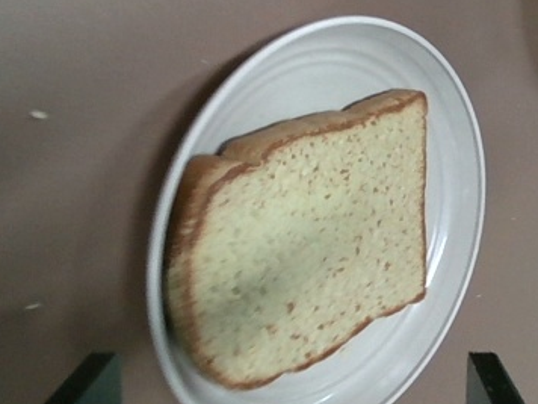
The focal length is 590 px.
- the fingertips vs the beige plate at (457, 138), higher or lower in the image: lower
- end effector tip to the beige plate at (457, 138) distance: 19.6 cm
